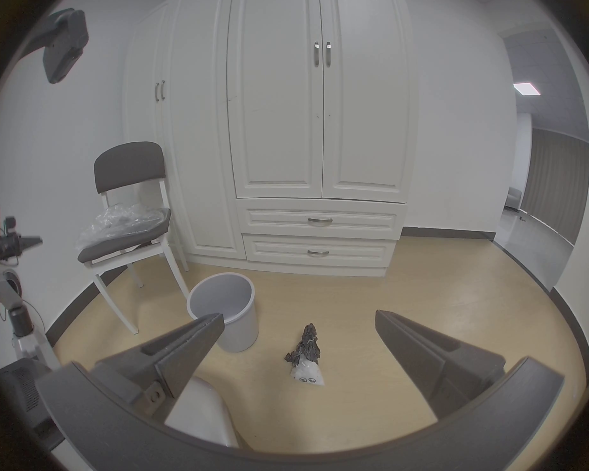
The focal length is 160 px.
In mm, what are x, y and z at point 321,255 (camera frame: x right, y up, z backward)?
(140, -104, -842)

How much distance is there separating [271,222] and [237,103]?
0.552 meters

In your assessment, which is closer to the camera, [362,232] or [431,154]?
[362,232]

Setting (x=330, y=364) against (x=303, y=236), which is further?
(x=303, y=236)

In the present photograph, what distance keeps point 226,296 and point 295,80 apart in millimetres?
892

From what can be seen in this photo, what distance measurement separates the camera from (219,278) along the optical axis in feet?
1.904

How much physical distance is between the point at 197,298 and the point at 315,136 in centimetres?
74.7

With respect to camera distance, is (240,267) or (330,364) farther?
(240,267)

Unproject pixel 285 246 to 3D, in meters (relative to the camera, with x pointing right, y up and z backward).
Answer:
(-0.045, -0.058, -0.845)

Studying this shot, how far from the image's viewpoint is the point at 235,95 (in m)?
0.528

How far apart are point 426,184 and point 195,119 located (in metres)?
1.604

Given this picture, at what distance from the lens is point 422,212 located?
119.0 centimetres

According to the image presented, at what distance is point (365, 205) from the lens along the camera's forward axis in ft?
2.227

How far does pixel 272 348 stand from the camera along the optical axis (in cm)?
55.3

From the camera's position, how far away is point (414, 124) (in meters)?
0.492

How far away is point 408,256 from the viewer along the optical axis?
1.042 metres

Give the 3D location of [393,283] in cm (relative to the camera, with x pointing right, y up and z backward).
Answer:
(56.2, -27.0, -82.8)

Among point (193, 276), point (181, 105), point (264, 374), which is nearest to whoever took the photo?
point (264, 374)

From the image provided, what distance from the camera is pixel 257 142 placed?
2.036ft

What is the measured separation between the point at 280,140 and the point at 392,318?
2.270 ft

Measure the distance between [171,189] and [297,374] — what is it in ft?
3.409

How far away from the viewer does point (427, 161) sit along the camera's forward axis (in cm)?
99.7

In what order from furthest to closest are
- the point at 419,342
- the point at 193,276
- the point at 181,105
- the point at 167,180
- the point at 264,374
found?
the point at 193,276, the point at 167,180, the point at 181,105, the point at 264,374, the point at 419,342
